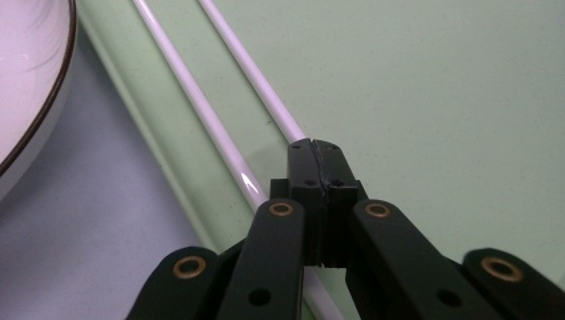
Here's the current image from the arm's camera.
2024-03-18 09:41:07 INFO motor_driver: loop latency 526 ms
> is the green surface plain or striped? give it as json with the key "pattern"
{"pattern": "plain"}
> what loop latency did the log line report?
526 ms
> What margin of depth does the point @ (249,71) have over the spot at pixel (359,280)?
6.1 cm
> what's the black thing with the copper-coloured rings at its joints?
a robot gripper
> Quick one: depth of the spot at pixel (516,58)?
17.0 cm
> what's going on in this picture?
a closed black gripper is positioned over two pale pinkish sticks lying on a light green surface, with part of a white, dark-rimmed round dish at the left.
> What's the straight distance from the point @ (249,71) over to the spot at pixel (223,71)?
1.2 cm
